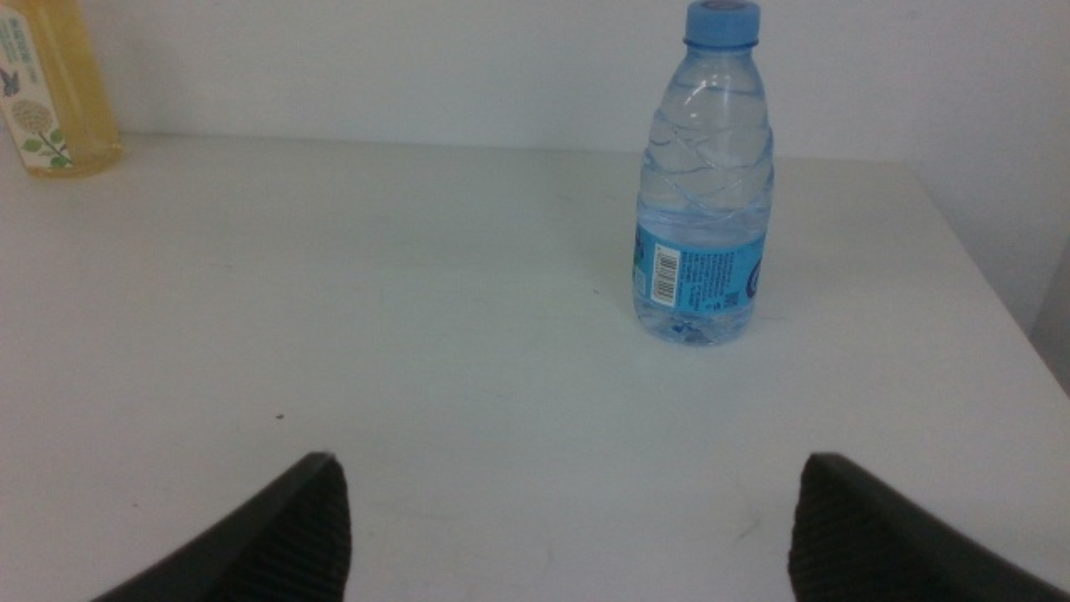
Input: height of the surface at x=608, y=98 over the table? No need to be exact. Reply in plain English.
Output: Relative to the table, the height of the surface at x=608, y=98 is 0.04 meters.
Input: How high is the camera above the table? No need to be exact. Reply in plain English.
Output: The lens's height over the table is 0.23 meters.
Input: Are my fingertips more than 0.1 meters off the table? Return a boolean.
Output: True.
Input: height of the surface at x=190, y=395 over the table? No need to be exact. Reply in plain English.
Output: The surface at x=190, y=395 is 0.00 meters above the table.
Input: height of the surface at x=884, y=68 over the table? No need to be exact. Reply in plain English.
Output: Relative to the table, the height of the surface at x=884, y=68 is 0.07 meters.
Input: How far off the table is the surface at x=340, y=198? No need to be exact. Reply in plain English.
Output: Relative to the table, the height of the surface at x=340, y=198 is 0.00 meters.
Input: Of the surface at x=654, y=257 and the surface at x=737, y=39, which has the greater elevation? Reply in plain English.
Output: Of the surface at x=654, y=257 and the surface at x=737, y=39, the surface at x=737, y=39 is higher.
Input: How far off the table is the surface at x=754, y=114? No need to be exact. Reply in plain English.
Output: Relative to the table, the height of the surface at x=754, y=114 is 0.12 meters.
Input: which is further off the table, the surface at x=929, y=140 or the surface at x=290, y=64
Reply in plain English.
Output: Of the surface at x=929, y=140 and the surface at x=290, y=64, the surface at x=290, y=64 is higher.
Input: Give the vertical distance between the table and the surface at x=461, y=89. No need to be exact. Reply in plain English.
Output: The surface at x=461, y=89 is 0.05 meters above the table.
